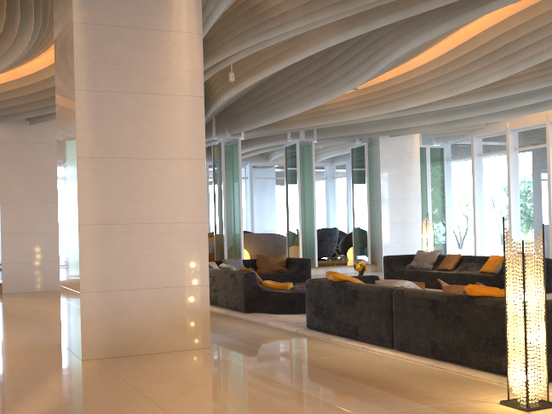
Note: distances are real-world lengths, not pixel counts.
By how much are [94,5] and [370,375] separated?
167 inches

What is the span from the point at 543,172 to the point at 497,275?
683cm

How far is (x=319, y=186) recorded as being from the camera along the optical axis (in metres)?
27.4

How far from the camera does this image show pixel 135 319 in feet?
23.7

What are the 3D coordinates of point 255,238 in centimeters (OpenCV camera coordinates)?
(-58, 90, 2127)

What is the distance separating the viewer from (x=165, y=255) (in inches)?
290

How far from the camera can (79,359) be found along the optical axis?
7.09 m

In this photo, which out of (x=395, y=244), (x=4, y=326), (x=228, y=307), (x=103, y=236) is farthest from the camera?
(x=395, y=244)

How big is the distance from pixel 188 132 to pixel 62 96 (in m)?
1.38

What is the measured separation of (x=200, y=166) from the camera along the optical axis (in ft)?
24.7

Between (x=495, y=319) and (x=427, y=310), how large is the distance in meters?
0.88

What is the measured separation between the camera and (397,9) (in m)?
8.55

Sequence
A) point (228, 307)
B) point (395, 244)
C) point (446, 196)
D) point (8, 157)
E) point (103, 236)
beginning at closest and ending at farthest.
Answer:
point (103, 236) → point (228, 307) → point (8, 157) → point (395, 244) → point (446, 196)

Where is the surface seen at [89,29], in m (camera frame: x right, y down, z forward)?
(-1.74, -1.65, 7.15)

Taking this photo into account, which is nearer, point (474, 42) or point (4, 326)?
point (4, 326)

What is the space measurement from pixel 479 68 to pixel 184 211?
6.65 meters

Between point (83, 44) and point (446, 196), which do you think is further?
point (446, 196)

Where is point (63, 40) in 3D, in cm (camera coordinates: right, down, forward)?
(-211, -166, 764)

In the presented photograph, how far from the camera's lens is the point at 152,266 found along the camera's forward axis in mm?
7300

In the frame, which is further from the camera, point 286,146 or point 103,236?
point 286,146

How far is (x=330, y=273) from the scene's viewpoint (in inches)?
331

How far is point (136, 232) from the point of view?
7251mm

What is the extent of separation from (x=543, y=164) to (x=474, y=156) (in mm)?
2336
